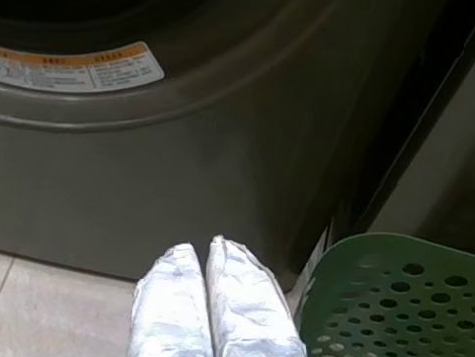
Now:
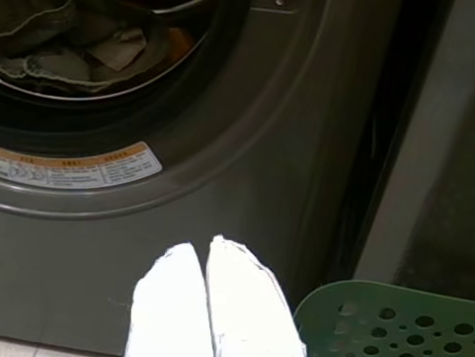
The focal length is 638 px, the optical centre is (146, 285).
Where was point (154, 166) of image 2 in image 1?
[155, 73]
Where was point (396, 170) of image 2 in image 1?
[454, 105]
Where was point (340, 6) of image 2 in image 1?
out of view
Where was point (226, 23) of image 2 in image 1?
out of view
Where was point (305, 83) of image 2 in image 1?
out of view
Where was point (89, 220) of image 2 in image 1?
[73, 132]
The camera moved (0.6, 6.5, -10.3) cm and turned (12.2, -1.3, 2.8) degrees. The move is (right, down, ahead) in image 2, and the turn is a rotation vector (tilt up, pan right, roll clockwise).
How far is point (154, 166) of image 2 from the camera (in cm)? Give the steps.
In image 1: (155, 73)
Lens distortion: small
Corrected for the turn = (155, 73) rotated by (-12.2, 1.3, -2.8) degrees = (162, 215)
Parallax in y = 215 - 166 = 49 px
Pixels from centre = 215 - 285 = -70 px
Depth = (focal length · move down - pixels from centre · move ahead) / parallax = (638 · 6.5 - (-70) · (-10.3)) / 49 = (4147 - 721) / 49 = 3426 / 49 = 69.9 cm
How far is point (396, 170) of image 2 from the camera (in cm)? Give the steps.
In image 1: (454, 105)
Lens distortion: small
Corrected for the turn = (454, 105) rotated by (-12.2, 1.3, -2.8) degrees = (454, 230)
Parallax in y = 230 - 170 = 60 px
Pixels from centre = 230 - 285 = -55 px
Depth = (focal length · move down - pixels from centre · move ahead) / parallax = (638 · 6.5 - (-55) · (-10.3)) / 60 = (4147 - 566.5) / 60 = 3580.5 / 60 = 59.7 cm
